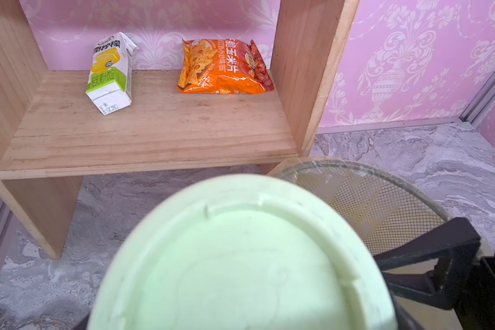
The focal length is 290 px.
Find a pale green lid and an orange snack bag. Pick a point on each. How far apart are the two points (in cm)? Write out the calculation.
Pale green lid: pixel (242, 307), depth ≈ 7.9 cm
Orange snack bag: pixel (225, 68), depth ≈ 44.2 cm
Difference in the image plane ≈ 14.9 cm
Depth difference = 44.2 - 7.9 = 36.3 cm
Total distance = √(difference in the image plane² + depth difference²) = √(14.9² + 36.3²) = 39.2 cm
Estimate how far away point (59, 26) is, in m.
0.501
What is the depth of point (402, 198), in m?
0.301
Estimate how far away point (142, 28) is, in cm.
52.7
